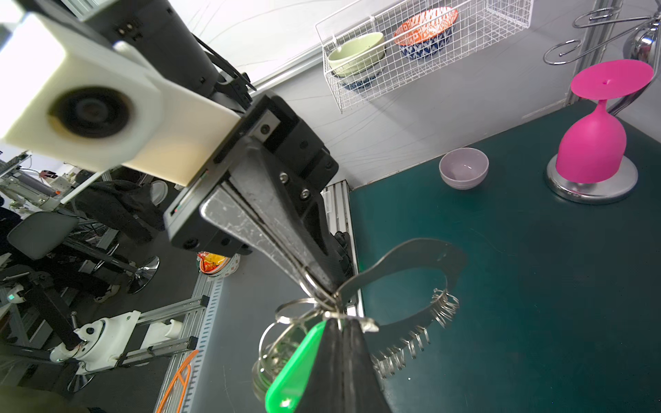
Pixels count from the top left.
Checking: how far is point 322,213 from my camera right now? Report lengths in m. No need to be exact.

0.16 m

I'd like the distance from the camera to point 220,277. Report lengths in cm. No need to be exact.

78 cm

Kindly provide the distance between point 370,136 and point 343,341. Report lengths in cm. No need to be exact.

70 cm

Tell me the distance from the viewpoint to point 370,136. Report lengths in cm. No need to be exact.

74 cm

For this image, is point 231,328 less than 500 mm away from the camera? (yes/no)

no

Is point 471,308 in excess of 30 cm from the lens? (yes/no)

yes

